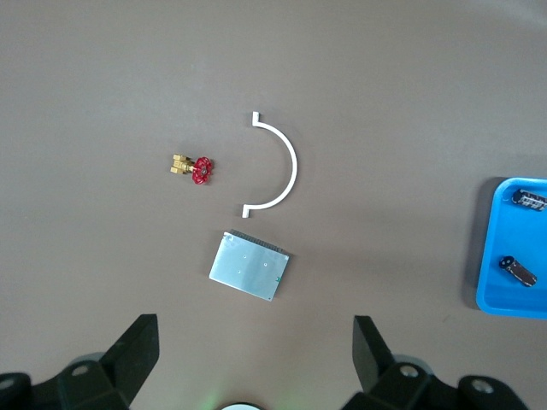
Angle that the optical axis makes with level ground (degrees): 81°
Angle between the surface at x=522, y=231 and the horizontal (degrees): 1°
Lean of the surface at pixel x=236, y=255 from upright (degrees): 90°
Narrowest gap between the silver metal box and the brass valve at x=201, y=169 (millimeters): 101 millimeters
